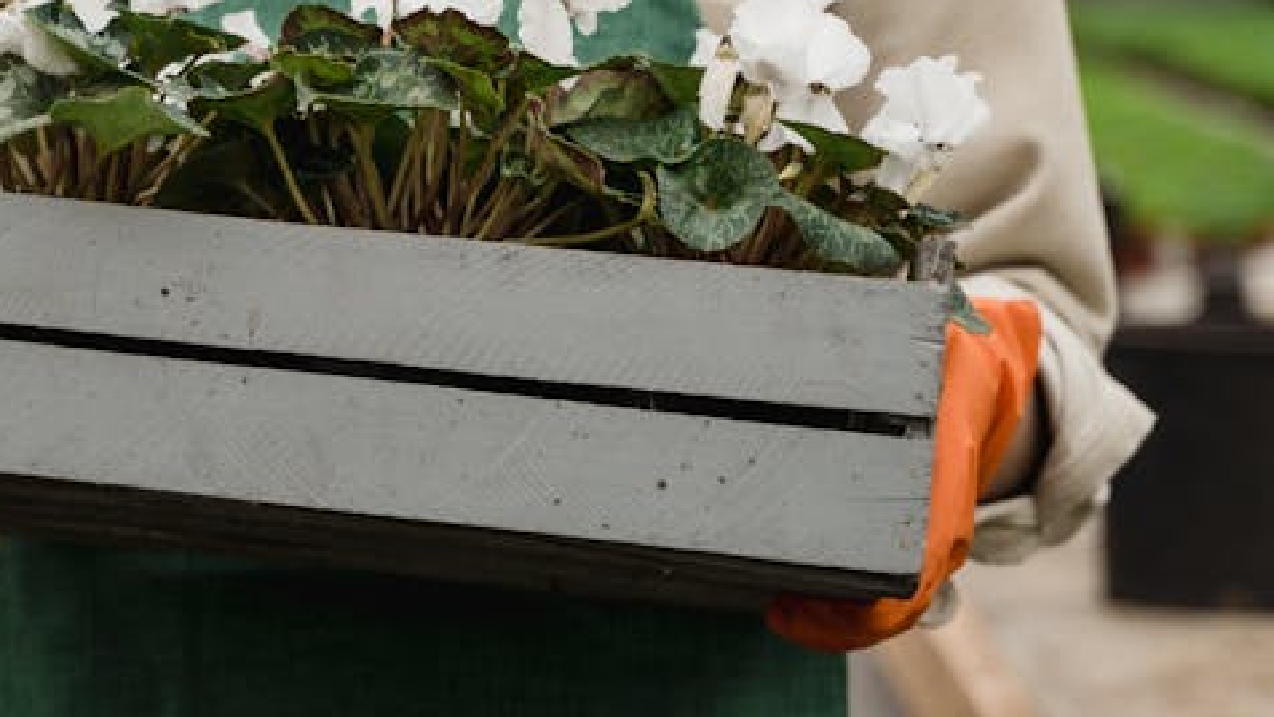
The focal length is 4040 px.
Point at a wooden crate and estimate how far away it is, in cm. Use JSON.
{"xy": [349, 389], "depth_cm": 163.8}
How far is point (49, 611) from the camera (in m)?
1.969
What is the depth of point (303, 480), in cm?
163.5
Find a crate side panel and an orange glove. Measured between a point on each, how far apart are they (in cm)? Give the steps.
Crate side panel: pixel (343, 442), depth: about 163.5 cm
Orange glove: pixel (954, 480), depth: about 172.9 cm
Difference across the image: about 26.0 cm
Depth difference = 172.9 - 163.5 = 9.4 cm
Distance = sqrt(difference across the image^2 + depth difference^2) = sqrt(26.0^2 + 9.4^2) = 27.6 cm
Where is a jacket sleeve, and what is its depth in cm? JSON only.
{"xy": [1037, 148], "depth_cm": 194.2}
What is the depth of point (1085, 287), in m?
1.973
